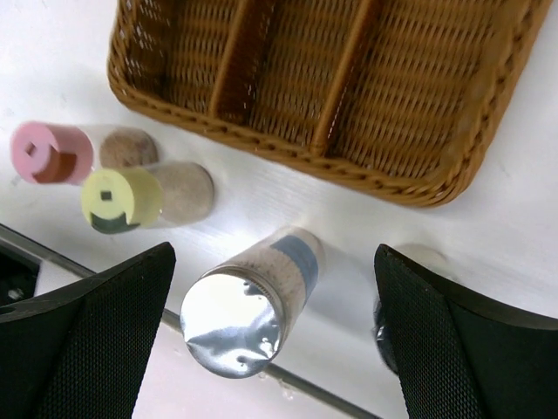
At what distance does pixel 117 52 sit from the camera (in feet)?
0.903

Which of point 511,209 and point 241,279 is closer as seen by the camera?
point 241,279

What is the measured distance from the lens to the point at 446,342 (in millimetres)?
80

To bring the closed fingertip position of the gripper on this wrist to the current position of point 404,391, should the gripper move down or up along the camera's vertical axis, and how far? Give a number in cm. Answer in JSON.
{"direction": "down", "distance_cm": 4.1}

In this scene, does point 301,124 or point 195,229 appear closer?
point 301,124

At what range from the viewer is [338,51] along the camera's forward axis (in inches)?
11.06

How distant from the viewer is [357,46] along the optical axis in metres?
0.242

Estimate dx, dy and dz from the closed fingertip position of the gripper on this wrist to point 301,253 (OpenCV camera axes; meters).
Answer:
(0.016, 0.014, 0.097)

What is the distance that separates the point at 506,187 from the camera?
0.267 metres

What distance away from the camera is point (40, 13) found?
36.1 cm

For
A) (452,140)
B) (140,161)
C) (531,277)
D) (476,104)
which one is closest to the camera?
(476,104)

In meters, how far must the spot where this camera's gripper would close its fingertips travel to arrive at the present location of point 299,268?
0.080

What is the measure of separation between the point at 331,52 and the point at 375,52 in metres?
0.035

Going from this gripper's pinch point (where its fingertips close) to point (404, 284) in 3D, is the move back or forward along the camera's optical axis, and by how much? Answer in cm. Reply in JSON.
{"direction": "back", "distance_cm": 4.1}

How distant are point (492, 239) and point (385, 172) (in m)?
0.101

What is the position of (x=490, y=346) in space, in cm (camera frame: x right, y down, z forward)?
(3.8, 2.6, 6.2)

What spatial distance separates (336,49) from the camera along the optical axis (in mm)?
282

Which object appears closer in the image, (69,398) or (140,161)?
(69,398)

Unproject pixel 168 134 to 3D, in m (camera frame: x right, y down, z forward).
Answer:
(-0.117, -0.071, 0.337)

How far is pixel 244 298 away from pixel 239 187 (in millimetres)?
168

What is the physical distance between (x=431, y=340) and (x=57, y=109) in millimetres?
426

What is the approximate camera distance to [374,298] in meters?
0.303

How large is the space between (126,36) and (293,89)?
14.1 cm

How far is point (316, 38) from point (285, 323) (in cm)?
23.0

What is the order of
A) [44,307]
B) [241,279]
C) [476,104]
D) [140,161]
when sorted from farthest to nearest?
[140,161] > [476,104] > [241,279] > [44,307]

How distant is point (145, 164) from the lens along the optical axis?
330 millimetres

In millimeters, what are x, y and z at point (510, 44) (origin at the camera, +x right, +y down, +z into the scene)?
(136, -99, 205)
